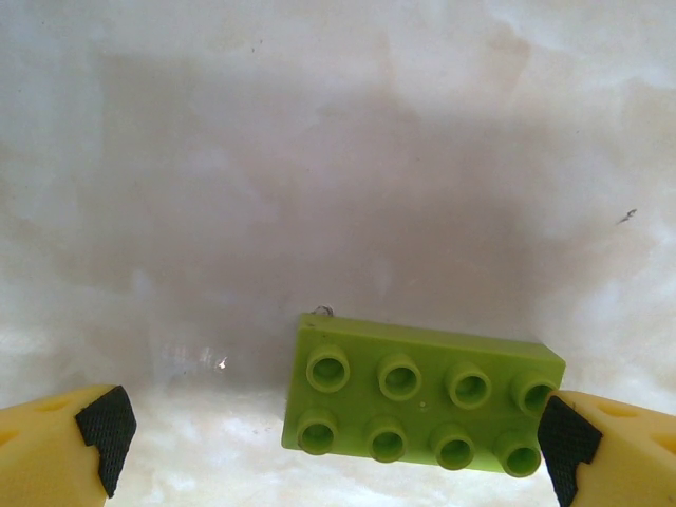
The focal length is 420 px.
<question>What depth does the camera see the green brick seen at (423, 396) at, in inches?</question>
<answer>3.8 in</answer>
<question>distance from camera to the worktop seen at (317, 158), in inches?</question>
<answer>3.7 in</answer>
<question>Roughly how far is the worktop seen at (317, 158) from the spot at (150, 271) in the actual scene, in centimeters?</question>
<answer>4.8 cm</answer>
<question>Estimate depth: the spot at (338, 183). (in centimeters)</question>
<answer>9.6 cm</answer>
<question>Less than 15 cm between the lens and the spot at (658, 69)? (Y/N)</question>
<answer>Y</answer>
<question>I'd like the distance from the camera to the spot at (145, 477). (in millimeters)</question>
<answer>110 mm</answer>
